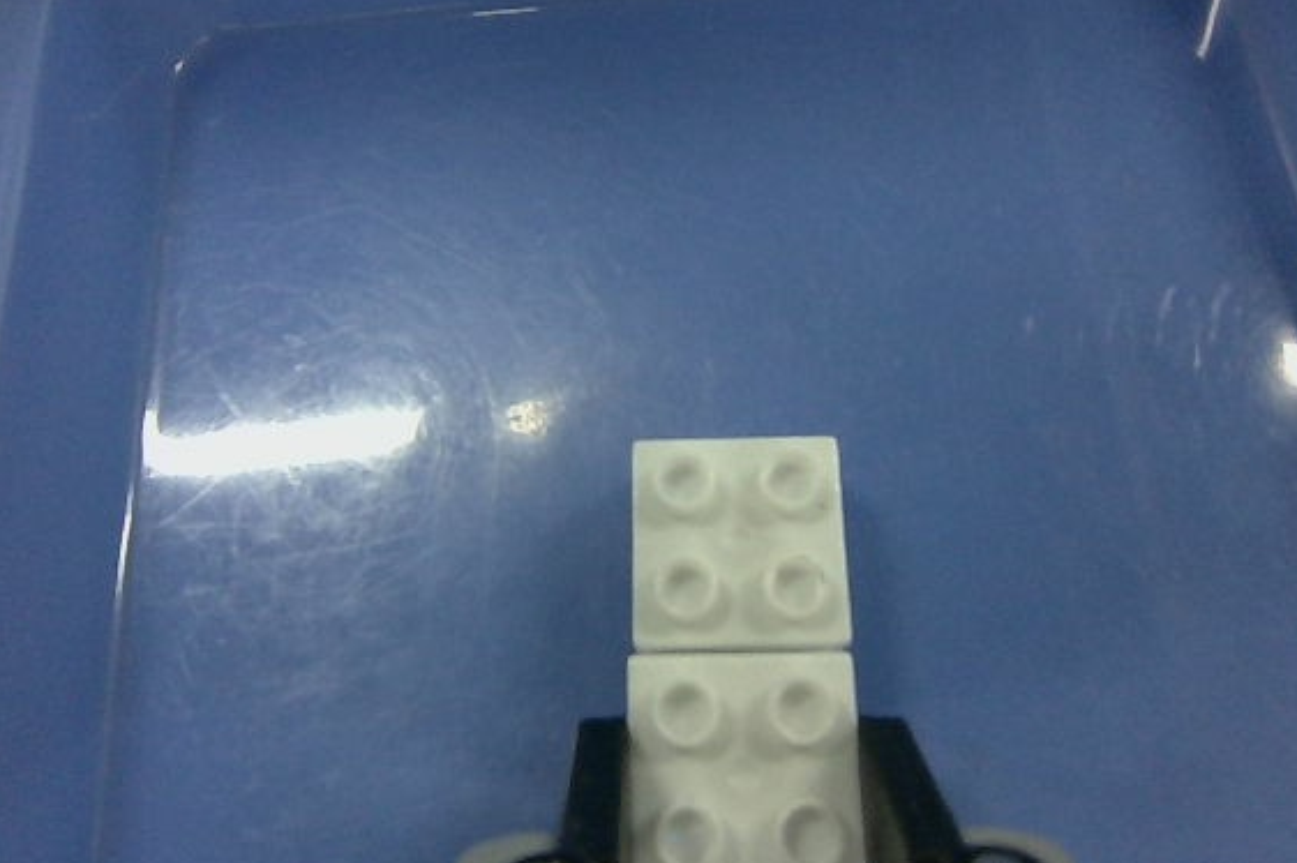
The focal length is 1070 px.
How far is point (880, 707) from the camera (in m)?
0.170
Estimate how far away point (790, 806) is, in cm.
14.3
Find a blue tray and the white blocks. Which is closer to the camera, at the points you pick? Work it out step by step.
Blue tray: at (61, 308), depth ~ 18.3 cm
White blocks: at (741, 541), depth ~ 16.0 cm
Depths: 16.0 < 18.3
Closer to the camera: white blocks
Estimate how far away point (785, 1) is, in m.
0.224
